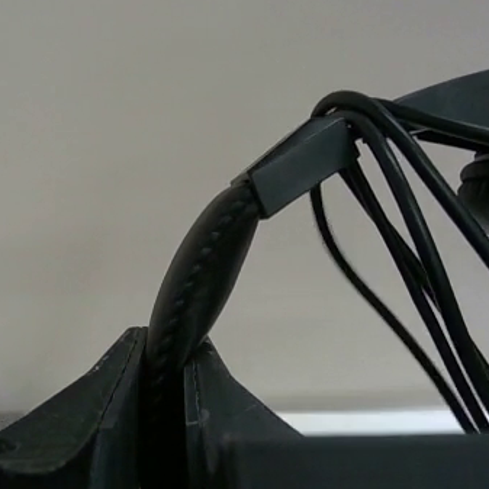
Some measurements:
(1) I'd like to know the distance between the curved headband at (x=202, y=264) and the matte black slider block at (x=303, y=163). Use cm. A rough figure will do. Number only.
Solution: 3
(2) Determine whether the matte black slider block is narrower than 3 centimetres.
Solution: Yes
